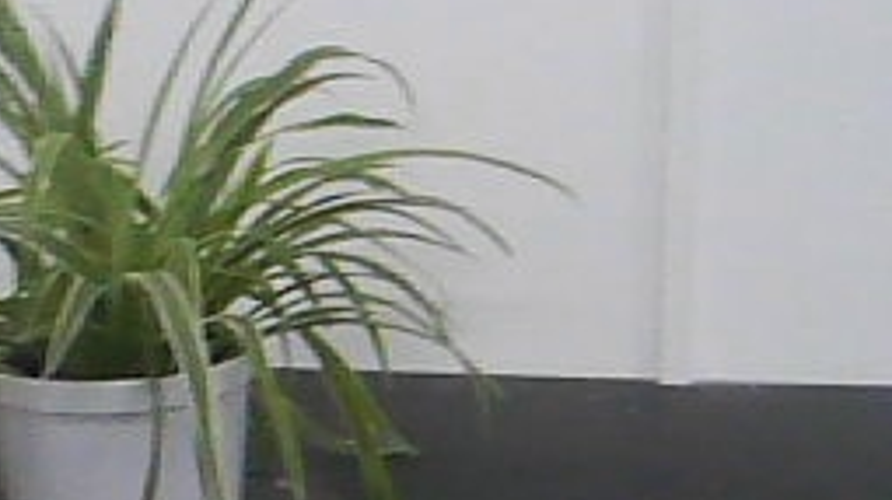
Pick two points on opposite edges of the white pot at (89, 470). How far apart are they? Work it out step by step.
Actual size: about 14.4 cm
Opposite edges: (0, 477), (244, 459)
Apparent size = sqrt((244 - 0)^2 + (477 - 459)^2) = 245 px
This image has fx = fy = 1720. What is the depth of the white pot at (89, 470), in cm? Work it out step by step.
Depth = focal length * actual size / apparent size = 1720 * 14.4 / 245 = 101.1 cm
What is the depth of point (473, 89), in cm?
136.6
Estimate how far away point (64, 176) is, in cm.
100.7
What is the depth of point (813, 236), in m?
1.394
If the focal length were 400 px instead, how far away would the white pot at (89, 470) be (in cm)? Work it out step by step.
Depth = focal length * actual size / apparent size = 400 * 14.4 / 245 = 23.5 cm
